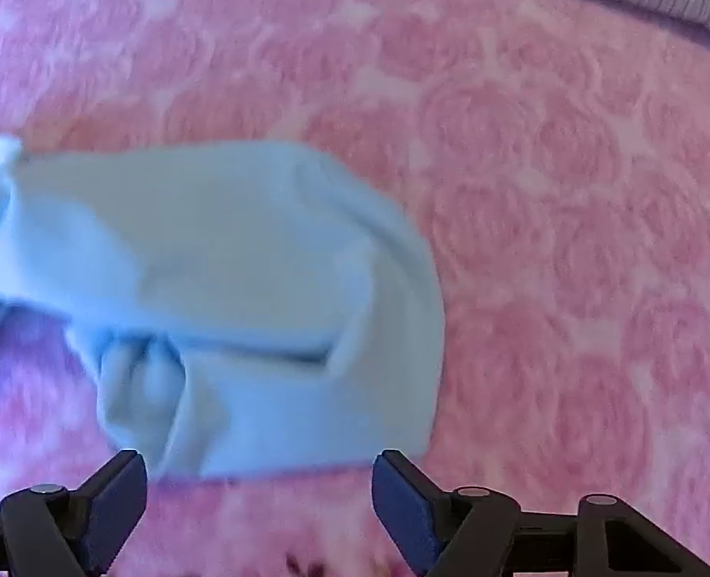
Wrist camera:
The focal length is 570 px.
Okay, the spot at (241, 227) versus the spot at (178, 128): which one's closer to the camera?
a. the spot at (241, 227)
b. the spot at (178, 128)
a.
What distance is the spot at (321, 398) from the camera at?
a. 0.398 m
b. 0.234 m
a.
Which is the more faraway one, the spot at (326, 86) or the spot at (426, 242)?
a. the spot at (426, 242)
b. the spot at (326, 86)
b.
